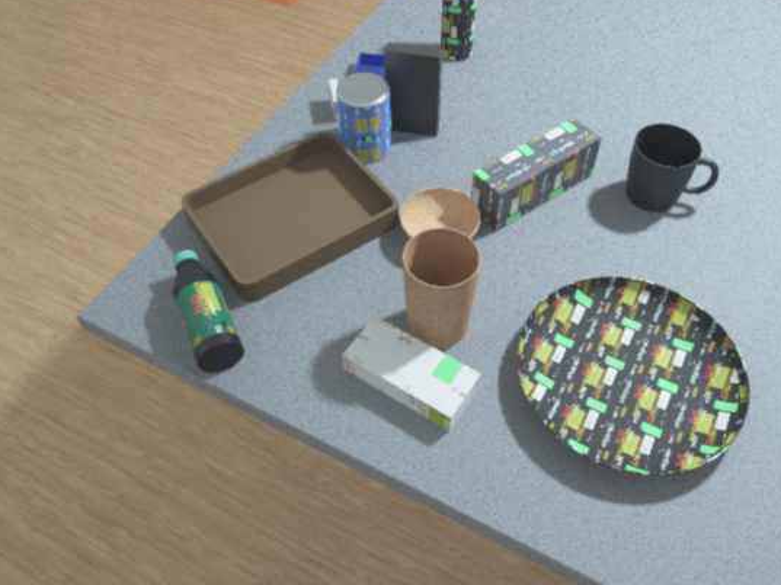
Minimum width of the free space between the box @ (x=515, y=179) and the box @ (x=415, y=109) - 14 centimeters
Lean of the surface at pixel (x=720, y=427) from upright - 63°
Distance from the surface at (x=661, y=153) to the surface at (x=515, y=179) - 23 centimeters
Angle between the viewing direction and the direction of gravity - 37°
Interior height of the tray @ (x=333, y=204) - 3 centimeters
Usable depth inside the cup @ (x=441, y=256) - 12 centimeters
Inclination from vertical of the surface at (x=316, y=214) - 90°
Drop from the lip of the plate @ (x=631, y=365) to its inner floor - 3 centimeters
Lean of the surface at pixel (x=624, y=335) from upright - 90°
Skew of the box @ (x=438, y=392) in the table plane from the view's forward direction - 55°
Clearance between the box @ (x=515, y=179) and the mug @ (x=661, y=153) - 4 centimeters
